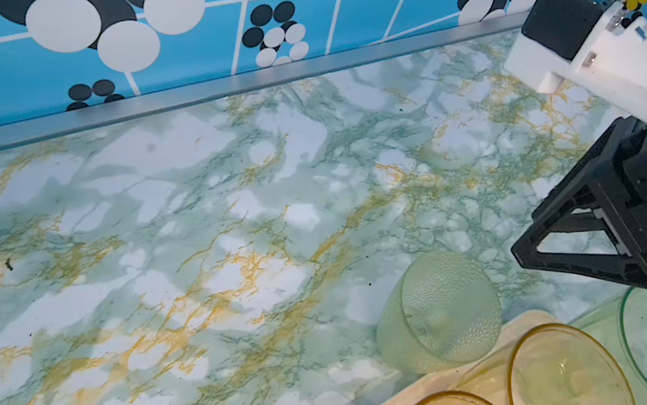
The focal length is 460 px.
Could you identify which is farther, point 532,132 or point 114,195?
point 532,132

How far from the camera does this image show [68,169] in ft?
1.354

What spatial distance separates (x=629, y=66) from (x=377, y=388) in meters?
0.280

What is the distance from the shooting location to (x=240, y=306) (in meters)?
0.391

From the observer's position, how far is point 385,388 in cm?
38.6

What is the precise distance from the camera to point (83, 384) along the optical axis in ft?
1.108

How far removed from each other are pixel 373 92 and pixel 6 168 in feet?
1.215

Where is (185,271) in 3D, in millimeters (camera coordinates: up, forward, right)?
(-55, 395, -117)

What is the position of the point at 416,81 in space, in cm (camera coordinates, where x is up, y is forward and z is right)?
(13.5, 56.7, 11.3)

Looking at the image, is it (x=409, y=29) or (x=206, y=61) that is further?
(x=409, y=29)

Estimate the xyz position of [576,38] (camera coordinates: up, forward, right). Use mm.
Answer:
(75, 231, 124)

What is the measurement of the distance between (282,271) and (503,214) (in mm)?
252

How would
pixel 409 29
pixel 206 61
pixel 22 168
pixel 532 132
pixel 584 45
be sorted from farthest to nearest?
1. pixel 409 29
2. pixel 532 132
3. pixel 206 61
4. pixel 22 168
5. pixel 584 45

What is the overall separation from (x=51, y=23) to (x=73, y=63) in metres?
0.042

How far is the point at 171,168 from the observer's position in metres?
0.437

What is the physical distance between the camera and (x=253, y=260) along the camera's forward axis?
414 millimetres

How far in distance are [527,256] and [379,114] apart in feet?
0.915

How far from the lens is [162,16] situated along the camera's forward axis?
1.440 ft

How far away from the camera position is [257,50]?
1.731 ft

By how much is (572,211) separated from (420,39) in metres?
0.419

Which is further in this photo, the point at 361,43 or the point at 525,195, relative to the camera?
the point at 361,43

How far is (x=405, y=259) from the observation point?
0.450m

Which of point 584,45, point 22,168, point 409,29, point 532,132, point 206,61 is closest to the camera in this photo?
point 584,45
